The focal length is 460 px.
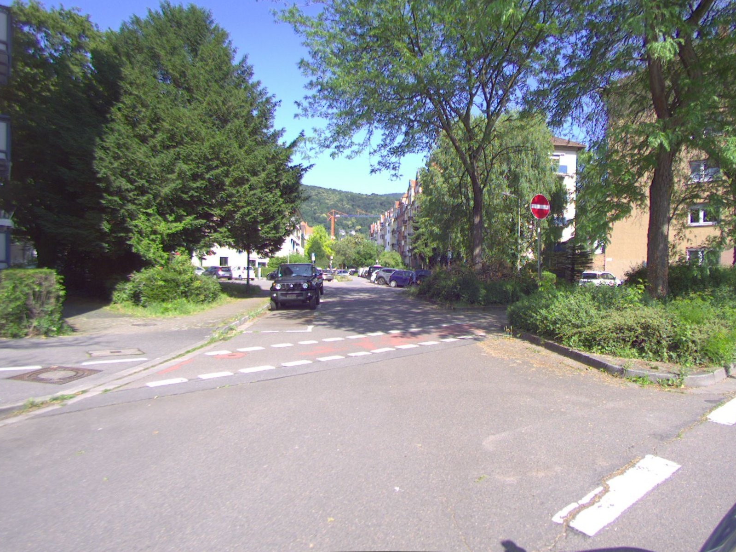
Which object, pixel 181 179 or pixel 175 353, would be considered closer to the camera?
pixel 175 353

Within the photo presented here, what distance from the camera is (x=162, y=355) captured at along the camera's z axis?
792 cm

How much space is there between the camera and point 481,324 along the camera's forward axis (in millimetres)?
11748

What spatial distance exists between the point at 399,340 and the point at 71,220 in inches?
508

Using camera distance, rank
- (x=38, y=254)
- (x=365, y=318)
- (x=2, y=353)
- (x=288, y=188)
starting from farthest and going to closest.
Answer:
(x=38, y=254) > (x=288, y=188) > (x=365, y=318) > (x=2, y=353)

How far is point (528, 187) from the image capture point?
37.3 m

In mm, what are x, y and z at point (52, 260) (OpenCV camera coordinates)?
(-16269, -774, 24342)

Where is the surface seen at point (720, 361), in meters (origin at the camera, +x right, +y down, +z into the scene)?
(5.30, 1.24, 6.65)

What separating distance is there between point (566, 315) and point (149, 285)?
12.2 m

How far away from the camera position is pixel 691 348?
6.66 m

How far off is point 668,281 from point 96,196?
17.5 metres

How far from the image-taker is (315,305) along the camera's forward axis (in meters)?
17.6

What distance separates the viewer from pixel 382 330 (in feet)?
35.4

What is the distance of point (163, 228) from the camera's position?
16.1 metres

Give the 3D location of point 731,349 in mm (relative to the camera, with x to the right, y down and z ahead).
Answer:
(5483, 1069, 6665)

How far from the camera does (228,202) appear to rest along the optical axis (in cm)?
1692

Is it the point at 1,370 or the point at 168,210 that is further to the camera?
the point at 168,210

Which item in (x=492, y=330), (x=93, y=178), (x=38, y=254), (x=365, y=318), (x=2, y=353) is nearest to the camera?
(x=2, y=353)

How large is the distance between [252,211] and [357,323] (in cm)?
758

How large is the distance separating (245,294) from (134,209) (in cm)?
719

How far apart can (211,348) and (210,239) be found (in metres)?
12.9

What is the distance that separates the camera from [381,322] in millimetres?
12230

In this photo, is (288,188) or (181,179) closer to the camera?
(181,179)
